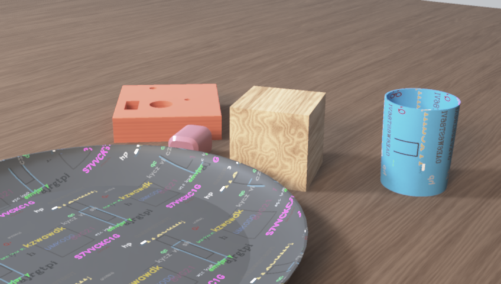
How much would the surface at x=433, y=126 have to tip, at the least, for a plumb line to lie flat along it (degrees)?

1°

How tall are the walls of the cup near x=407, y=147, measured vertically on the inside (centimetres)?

5.9 cm

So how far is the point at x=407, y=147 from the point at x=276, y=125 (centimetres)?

9.1 cm

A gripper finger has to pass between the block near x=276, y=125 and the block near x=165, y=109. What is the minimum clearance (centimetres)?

4.1 cm

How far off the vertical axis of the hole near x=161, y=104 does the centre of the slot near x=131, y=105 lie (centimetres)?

2.5 cm

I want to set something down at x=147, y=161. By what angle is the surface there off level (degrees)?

31°

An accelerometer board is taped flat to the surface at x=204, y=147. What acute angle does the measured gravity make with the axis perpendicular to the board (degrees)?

90°

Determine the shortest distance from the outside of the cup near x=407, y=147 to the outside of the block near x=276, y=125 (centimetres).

4.5 cm

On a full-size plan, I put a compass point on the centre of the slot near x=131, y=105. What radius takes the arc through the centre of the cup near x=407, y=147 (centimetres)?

24.9 cm

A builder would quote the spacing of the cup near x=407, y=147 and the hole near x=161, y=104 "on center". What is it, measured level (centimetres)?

22.8 cm

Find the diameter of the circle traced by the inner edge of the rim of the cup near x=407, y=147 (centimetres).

4.9 cm

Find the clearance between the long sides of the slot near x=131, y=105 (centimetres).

1.2 cm

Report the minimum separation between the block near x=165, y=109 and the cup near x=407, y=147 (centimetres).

14.2 cm

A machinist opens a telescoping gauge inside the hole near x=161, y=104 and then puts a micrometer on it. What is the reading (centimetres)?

2.1 cm

